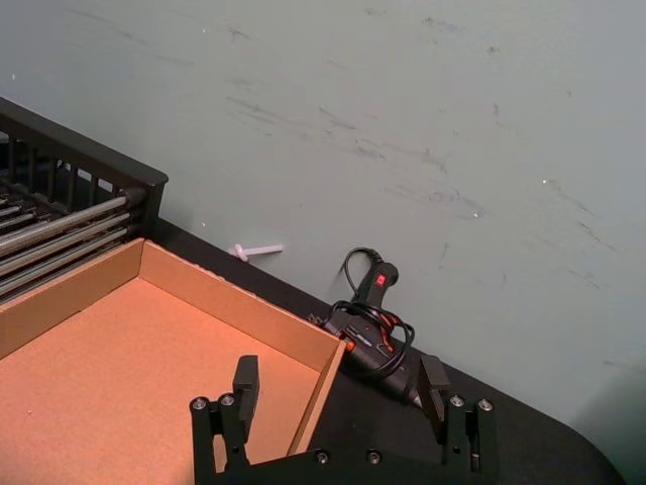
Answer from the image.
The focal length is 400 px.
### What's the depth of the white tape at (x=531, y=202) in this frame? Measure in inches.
White tape not found.

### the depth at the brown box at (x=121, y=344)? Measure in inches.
About 11.5 in.

